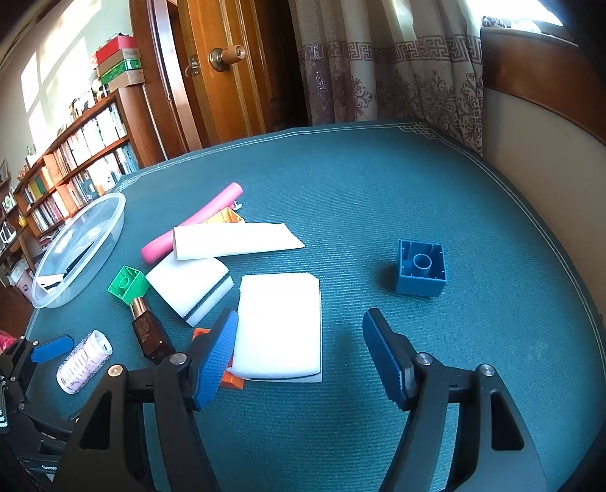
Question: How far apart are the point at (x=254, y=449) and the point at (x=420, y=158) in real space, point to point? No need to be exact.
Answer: Best guess: 36 cm.

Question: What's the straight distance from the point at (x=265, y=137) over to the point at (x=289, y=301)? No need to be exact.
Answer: Estimated: 40 cm.

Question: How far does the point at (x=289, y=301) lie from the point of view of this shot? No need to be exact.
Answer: I'd estimate 12 cm.

